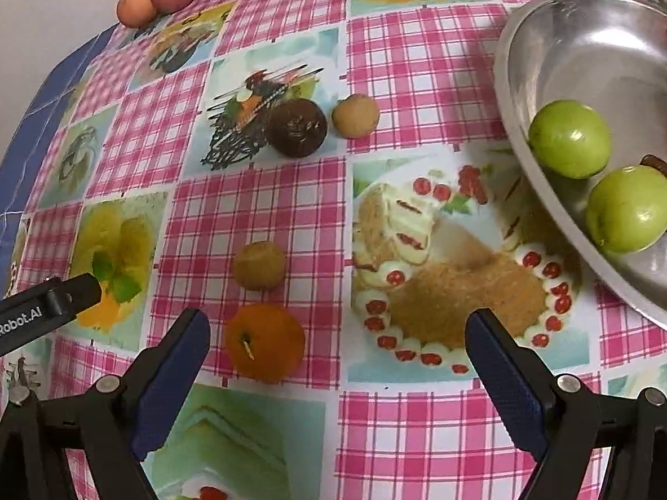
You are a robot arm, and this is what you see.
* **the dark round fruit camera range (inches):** 7.1
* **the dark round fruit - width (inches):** 1.3
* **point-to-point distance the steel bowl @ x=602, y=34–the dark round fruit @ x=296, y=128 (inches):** 9.0
